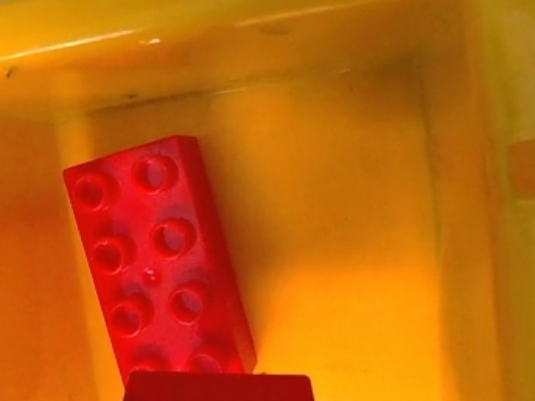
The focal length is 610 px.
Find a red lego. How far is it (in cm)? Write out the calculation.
Location: (140, 199)
Edges: (95, 285), (225, 249)
Size in the image = √((225 - 95)² + (285 - 249)²) = 135 px
True size ≈ 3.4 cm
Distance = focal length · true size / size in the image = 610 · 3.4 / 135 = 15.4 cm
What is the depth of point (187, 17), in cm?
8.6
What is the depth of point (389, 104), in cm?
14.9
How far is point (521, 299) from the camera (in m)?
0.080
